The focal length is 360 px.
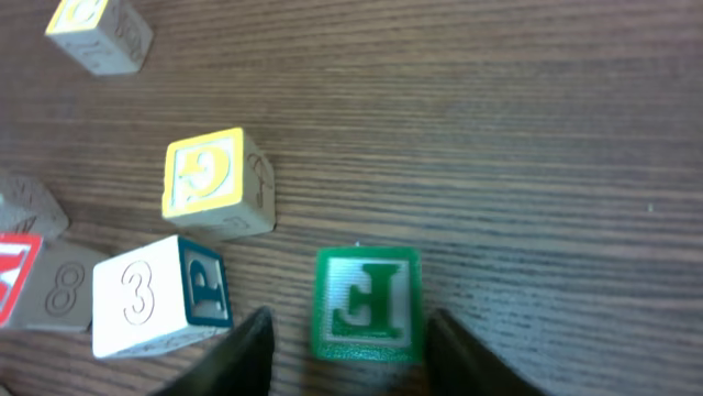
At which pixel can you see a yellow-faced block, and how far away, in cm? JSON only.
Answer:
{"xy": [214, 182], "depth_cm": 12.0}

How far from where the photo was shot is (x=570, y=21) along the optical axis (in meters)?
0.157

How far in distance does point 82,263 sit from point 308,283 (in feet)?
0.289

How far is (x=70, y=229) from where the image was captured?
0.533ft

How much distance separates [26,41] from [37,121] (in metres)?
0.075

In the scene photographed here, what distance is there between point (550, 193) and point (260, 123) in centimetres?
12.5

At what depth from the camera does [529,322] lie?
114mm

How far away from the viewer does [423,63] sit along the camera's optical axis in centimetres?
16.2

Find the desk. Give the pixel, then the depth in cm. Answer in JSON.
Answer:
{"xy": [549, 132], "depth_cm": 13.8}

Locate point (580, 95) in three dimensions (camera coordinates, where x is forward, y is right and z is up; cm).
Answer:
(14.2, 9.3, 4.1)

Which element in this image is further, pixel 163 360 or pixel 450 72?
pixel 450 72

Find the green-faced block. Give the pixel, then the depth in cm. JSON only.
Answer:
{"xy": [365, 305], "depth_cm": 9.5}

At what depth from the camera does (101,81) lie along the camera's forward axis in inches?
7.85

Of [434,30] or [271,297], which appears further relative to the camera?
[434,30]

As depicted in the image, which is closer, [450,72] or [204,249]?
[204,249]

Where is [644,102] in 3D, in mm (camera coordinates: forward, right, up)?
(136, 114, 36)

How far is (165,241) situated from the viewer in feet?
0.377

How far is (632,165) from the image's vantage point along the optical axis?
0.127 meters

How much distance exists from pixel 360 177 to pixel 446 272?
0.049 m

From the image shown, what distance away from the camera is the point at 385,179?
143mm
